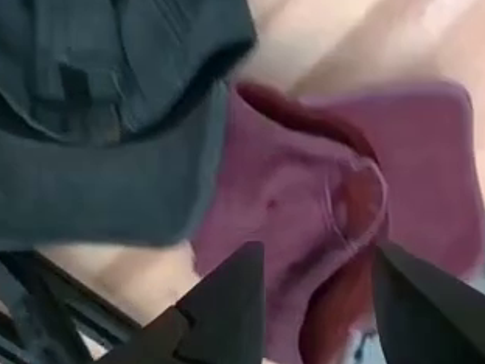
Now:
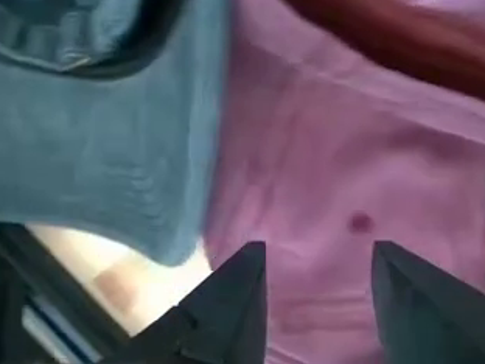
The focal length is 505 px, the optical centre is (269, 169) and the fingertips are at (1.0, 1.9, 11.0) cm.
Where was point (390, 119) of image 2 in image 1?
[289, 151]
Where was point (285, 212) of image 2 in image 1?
[236, 205]
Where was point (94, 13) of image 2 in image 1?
[123, 111]
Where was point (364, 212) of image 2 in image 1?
[273, 197]
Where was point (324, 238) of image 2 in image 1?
[257, 216]
